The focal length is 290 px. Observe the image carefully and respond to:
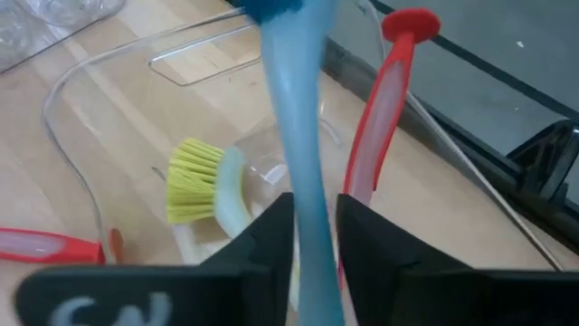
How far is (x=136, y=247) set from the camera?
0.206m

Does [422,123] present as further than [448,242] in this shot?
Yes

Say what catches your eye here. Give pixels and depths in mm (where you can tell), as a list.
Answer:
- blue brush (298,136)
- red brush (384,100): 139 mm
- yellow-green brush (195,192): 193 mm

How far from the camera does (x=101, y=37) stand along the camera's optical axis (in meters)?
0.308

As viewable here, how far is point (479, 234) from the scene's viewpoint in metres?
0.216

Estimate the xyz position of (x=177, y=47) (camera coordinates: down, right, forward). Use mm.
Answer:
(-119, -115, 305)

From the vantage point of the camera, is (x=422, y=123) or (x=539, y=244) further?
(x=422, y=123)

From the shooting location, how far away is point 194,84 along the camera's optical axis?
28.2cm

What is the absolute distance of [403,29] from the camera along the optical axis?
155mm

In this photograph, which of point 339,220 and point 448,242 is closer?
point 339,220

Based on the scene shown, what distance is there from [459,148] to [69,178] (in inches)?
12.59

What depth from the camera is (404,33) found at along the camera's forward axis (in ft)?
0.509

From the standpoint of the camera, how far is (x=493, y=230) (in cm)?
21.8

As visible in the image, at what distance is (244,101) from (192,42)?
3.96 inches

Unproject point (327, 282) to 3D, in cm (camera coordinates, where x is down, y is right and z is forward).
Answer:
(4.2, 1.4, 10.2)

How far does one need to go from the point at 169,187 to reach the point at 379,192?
0.155m

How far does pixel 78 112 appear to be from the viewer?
0.261 meters

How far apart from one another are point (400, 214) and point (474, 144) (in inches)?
3.65
